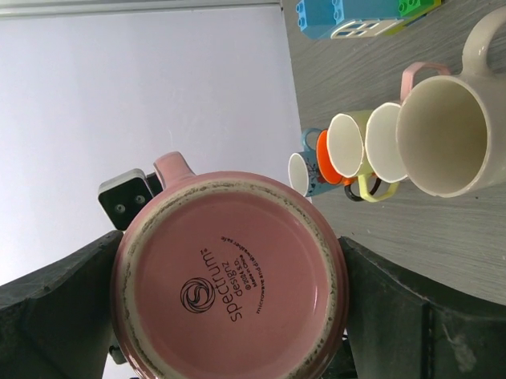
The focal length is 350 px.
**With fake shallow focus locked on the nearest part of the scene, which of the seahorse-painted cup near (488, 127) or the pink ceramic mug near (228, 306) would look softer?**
The seahorse-painted cup.

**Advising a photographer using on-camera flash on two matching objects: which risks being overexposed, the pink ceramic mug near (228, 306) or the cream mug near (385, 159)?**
The pink ceramic mug.

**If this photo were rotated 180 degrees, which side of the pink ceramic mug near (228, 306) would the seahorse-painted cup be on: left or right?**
Left.

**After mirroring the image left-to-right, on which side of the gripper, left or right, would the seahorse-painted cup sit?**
Left.

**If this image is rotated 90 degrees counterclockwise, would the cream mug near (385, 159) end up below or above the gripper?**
Above.

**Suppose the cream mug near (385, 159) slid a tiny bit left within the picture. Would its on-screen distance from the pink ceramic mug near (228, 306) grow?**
No.

